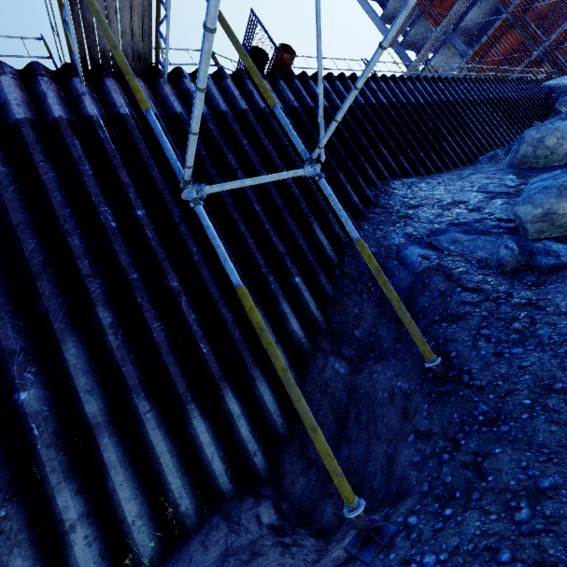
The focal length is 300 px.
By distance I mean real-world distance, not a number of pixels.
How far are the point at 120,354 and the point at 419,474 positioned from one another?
3.63 meters

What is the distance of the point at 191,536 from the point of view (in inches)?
136

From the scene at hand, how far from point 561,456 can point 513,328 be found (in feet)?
4.66

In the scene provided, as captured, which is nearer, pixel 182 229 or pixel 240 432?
pixel 240 432

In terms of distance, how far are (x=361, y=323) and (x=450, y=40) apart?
35.6 meters

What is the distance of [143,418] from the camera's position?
3.76 meters

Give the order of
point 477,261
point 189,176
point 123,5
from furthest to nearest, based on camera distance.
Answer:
1. point 123,5
2. point 477,261
3. point 189,176

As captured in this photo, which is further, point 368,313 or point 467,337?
point 368,313

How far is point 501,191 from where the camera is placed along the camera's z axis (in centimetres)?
588

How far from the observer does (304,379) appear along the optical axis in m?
4.73

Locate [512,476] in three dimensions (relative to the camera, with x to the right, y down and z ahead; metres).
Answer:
(1.44, 1.22, 1.87)

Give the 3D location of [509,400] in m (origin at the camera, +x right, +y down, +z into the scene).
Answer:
(1.84, 0.95, 2.41)

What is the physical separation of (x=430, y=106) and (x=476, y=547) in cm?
1231

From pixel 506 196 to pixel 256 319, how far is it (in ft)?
19.1

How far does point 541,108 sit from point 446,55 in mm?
21791

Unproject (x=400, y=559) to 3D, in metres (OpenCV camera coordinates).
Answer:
(0.73, 1.73, 1.87)

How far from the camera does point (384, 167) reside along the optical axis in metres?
8.05

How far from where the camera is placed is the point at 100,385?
382cm

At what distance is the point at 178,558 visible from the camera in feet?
10.5

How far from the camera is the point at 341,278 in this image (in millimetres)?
5702

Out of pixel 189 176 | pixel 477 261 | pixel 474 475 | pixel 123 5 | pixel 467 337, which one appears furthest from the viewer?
pixel 123 5

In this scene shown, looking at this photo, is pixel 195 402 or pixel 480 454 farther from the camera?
pixel 195 402

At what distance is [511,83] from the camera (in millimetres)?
14813
